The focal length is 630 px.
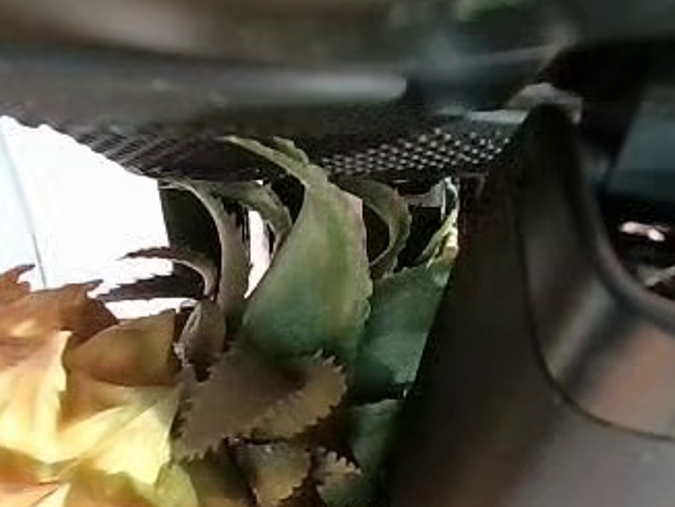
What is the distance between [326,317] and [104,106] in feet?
0.117

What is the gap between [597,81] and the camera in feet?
0.198

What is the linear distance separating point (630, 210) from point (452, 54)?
0.072 feet

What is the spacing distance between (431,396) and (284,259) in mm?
26

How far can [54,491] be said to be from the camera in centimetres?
8.2

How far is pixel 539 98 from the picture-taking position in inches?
2.57

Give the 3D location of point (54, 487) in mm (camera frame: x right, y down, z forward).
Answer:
(-39, 32, 82)

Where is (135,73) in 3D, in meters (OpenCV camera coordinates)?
(-0.019, -0.016, 0.063)

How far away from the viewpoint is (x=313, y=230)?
0.081m

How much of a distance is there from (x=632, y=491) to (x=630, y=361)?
17mm

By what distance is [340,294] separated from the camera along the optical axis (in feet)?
0.270

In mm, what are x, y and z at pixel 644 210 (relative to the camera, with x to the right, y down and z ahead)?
(29, -4, 60)

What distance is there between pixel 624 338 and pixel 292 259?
4.3cm

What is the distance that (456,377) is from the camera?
0.068m

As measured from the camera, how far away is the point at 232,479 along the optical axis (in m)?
0.085

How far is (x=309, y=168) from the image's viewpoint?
0.268 feet

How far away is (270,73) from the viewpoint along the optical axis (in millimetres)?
63
